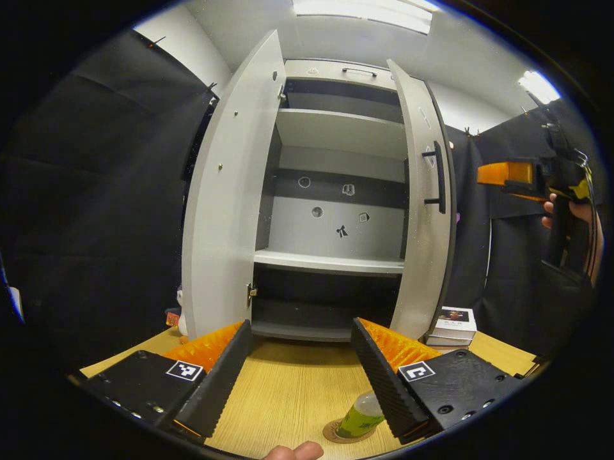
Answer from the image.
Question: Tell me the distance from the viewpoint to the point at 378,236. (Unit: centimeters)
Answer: 69.9 cm

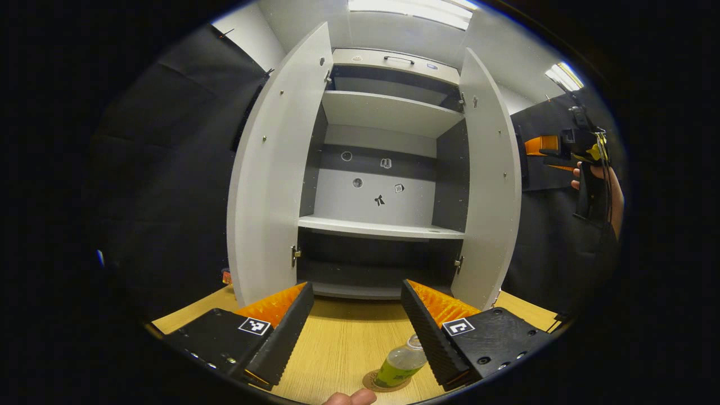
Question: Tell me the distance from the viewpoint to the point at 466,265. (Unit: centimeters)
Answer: 38.9 cm

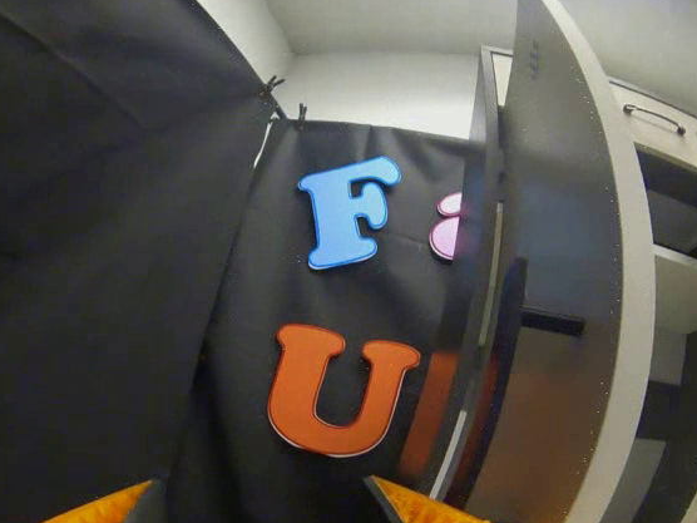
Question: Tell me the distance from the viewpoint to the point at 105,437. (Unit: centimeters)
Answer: 54.3 cm

